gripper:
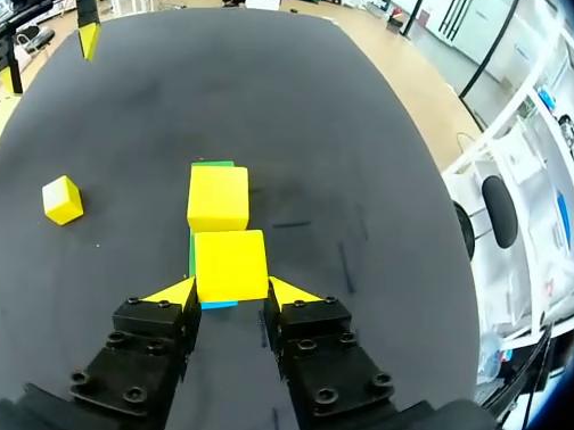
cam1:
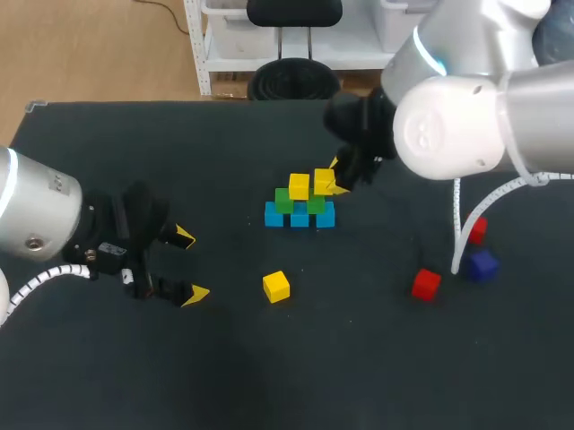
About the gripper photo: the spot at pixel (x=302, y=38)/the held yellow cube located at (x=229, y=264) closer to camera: held yellow cube located at (x=229, y=264)
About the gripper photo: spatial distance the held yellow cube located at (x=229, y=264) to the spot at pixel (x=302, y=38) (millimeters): 458
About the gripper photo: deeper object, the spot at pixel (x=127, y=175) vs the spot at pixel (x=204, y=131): spot at pixel (x=204, y=131)
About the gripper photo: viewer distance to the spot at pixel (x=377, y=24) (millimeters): 2806
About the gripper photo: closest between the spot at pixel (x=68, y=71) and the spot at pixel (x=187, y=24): spot at pixel (x=68, y=71)
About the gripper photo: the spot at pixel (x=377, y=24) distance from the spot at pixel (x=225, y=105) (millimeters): 4207
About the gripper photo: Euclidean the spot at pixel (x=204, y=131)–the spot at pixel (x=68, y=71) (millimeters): 311
